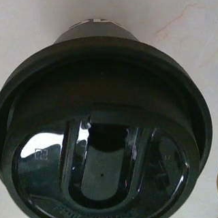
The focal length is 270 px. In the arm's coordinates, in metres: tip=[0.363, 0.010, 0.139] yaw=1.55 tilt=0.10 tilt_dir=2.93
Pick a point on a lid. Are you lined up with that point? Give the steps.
Lid: pixel (99, 156)
Spot straight below the gripper: (97, 169)
Error right in the image ≈ 0.000 m
Error up in the image ≈ 0.007 m
Image right, in the arm's axes = (cos(yaw), sin(yaw)) = (cos(1.55), sin(1.55)) = (0.021, 1.000)
Image up, in the arm's axes = (-sin(yaw), cos(yaw)) = (-1.000, 0.021)
Move = error right × image right + error up × image up = 0.000 × (0.021, 1.000) + 0.007 × (-1.000, 0.021) = (-0.007, 0.000) m
Goal = tip + move = (0.363, 0.010) + (-0.007, 0.000) = (0.356, 0.010) m
Length of the move = √((-0.007)² + 0.000²) = 0.007 m
Lined up (within 0.02 m)? 0.007 < 0.02, so yes
